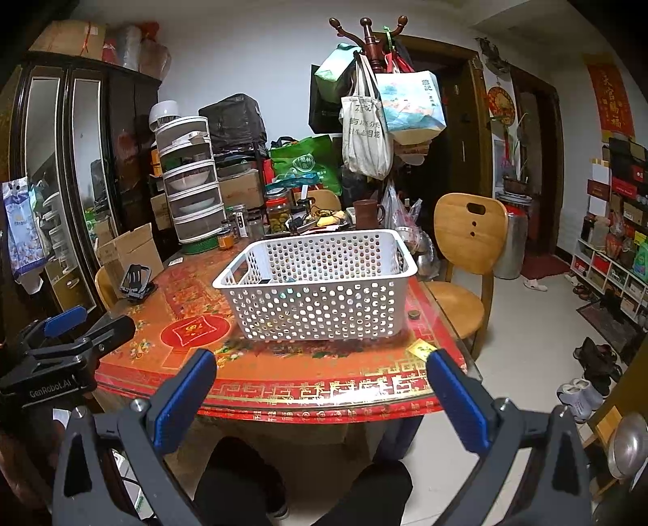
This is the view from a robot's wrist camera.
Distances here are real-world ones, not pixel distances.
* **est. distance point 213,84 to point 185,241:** 132.4 centimetres
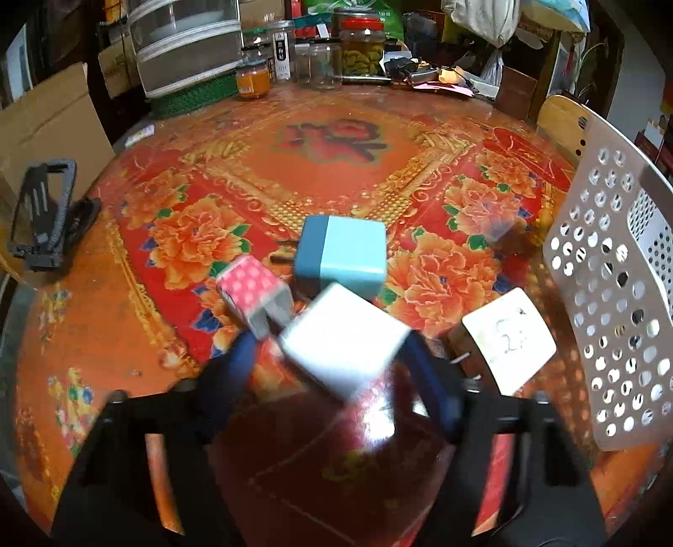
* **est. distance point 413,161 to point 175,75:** 48.2 centimetres
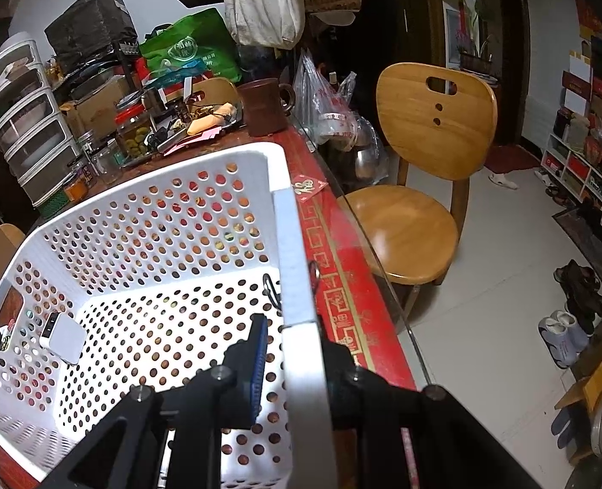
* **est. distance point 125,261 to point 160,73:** 104.9 centimetres
